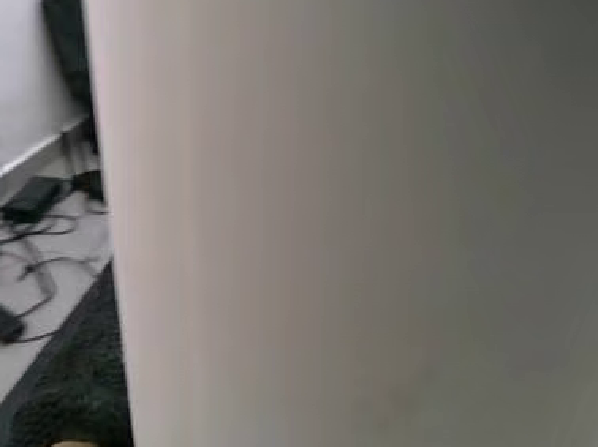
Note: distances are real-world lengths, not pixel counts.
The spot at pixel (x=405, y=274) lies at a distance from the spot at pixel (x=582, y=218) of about 12 millimeters.
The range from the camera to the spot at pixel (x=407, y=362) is 49 millimeters.
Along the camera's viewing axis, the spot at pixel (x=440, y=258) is 46 millimeters out.
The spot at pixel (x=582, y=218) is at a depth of 45 millimeters.
